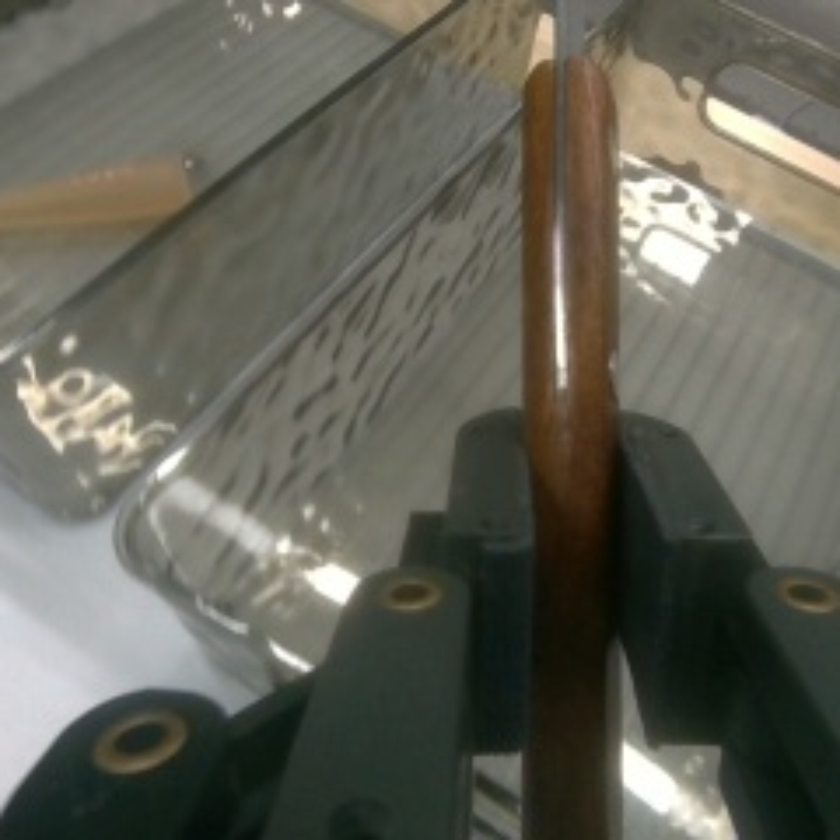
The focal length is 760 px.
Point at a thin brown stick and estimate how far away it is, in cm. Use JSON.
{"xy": [568, 253], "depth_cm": 9.9}
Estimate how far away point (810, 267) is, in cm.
31.3
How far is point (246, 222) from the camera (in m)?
0.203
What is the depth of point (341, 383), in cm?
20.0
